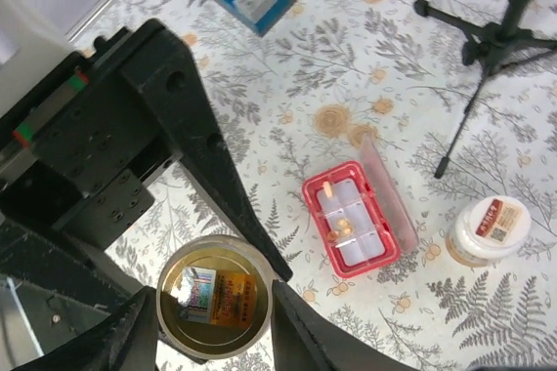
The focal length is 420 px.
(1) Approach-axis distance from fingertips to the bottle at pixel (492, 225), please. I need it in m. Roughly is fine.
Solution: 0.13 m or so.
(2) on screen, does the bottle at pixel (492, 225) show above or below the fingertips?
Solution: The bottle at pixel (492, 225) appears above the fingertips in the photo.
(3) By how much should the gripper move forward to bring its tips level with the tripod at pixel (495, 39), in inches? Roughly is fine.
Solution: About 11 in, forward only.
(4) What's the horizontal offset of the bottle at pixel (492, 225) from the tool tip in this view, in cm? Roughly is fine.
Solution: Close to 21 cm to the right.
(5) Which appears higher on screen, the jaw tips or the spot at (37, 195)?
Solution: The spot at (37, 195) is higher in the shot.
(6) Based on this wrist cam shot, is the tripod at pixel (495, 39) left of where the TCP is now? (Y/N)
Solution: N
